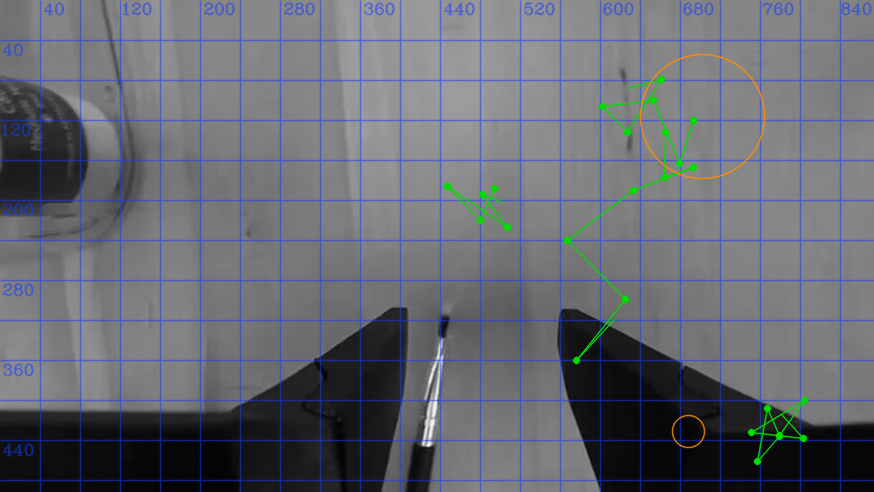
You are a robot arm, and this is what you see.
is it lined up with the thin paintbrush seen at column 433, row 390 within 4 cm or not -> Yes
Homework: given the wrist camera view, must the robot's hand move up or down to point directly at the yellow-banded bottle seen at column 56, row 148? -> Up
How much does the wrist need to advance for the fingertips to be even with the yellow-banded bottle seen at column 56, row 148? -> Roughly 1.1 cm
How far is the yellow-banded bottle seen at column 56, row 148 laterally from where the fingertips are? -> Left by 10.3 cm
